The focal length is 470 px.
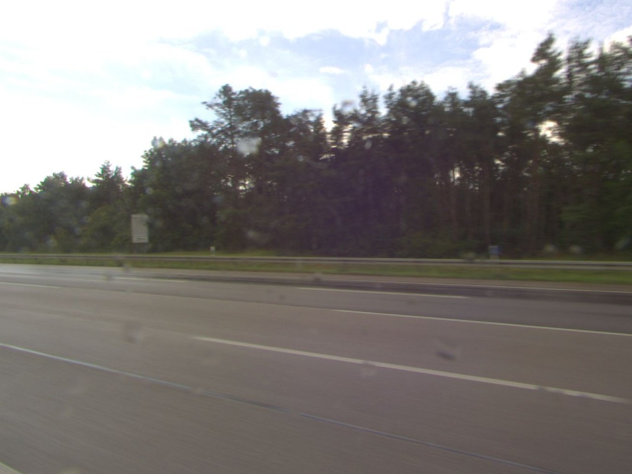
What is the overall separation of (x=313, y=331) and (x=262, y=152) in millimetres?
41534

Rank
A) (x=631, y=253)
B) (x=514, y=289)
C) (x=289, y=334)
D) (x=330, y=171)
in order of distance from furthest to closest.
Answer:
(x=330, y=171) → (x=631, y=253) → (x=514, y=289) → (x=289, y=334)

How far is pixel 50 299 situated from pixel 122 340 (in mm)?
7285

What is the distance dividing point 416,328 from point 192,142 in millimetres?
46146

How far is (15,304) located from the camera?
12.8 metres

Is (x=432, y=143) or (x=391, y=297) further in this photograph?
(x=432, y=143)

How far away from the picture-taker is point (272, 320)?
960 cm

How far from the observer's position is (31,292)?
1670 cm

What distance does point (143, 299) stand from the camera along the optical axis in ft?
45.1

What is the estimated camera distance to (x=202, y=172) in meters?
56.1

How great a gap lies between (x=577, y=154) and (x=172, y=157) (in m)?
42.8

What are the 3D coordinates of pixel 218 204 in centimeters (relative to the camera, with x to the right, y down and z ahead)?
(-981, -318, 4970)

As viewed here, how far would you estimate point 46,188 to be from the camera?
6924cm

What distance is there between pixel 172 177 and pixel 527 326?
5006 cm

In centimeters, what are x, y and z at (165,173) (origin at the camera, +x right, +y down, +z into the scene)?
(-1616, -660, 5337)

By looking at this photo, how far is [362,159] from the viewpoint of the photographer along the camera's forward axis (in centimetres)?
3762

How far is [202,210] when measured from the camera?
54.6 m

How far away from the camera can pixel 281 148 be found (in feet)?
154

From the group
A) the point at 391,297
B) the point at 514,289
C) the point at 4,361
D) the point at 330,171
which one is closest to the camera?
the point at 4,361

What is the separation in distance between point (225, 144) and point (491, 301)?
4456 centimetres

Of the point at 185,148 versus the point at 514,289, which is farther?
the point at 185,148

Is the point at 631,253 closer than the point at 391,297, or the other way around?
the point at 391,297

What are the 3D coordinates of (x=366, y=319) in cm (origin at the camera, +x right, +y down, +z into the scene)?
(103, 161, 960)
